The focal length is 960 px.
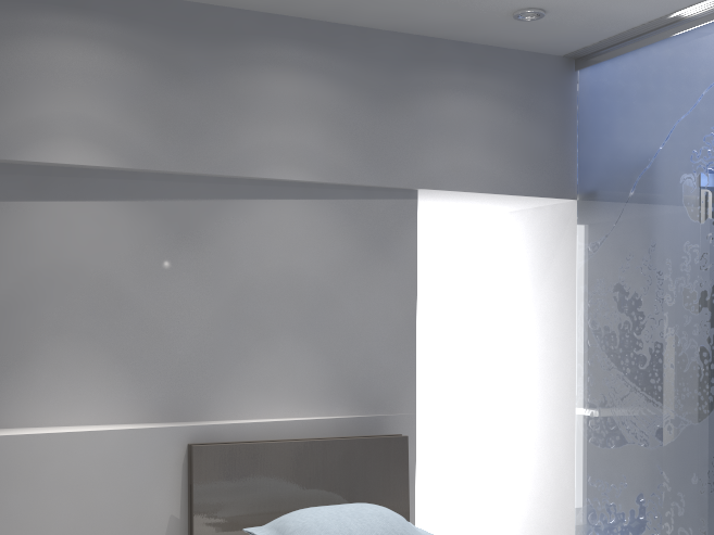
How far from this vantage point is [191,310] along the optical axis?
4257 millimetres

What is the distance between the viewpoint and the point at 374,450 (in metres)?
4.36

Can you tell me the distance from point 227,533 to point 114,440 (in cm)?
63

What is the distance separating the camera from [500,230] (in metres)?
5.83

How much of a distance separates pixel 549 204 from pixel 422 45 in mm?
1209

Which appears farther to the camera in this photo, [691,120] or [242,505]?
[691,120]

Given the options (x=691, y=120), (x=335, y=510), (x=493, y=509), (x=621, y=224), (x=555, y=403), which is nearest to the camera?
(x=335, y=510)

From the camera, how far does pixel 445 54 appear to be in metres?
4.84

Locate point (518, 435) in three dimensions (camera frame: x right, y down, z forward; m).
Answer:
(0.94, 0.98, 5.58)

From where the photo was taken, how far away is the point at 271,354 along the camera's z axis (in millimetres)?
4405

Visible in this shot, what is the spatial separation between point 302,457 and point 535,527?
1837 mm

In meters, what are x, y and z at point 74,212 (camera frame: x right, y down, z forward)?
(-1.20, -0.24, 4.05)

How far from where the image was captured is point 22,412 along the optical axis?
3.92 metres

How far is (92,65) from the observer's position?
13.3ft

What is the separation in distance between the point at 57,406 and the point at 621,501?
2735 millimetres

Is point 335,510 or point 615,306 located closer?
point 335,510

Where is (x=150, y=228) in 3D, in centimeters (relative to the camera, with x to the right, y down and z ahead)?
(-90, -17, 419)

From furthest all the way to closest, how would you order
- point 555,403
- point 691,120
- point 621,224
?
point 555,403 → point 621,224 → point 691,120

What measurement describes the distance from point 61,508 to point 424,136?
95.2 inches

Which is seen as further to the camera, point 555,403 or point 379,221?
point 555,403

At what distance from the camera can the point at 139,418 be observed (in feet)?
13.6

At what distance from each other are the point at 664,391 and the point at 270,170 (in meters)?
2.09

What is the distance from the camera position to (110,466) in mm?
3896
